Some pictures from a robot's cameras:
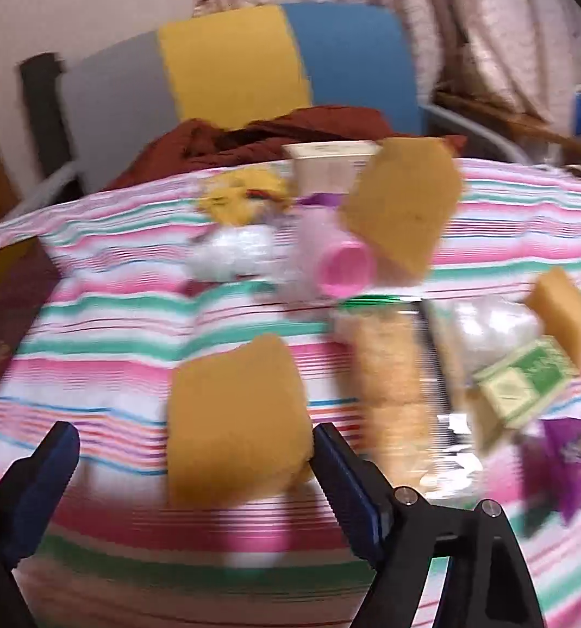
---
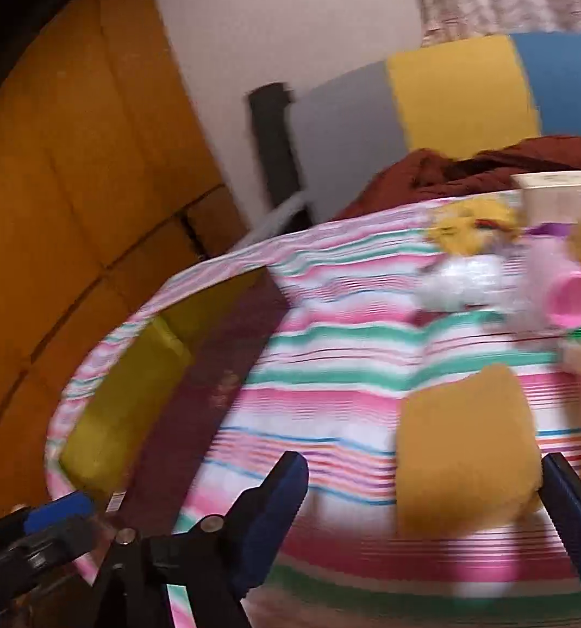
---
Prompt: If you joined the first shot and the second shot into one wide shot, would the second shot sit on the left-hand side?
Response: yes

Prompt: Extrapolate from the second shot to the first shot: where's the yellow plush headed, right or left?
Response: left

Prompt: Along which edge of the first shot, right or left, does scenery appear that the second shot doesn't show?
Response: right

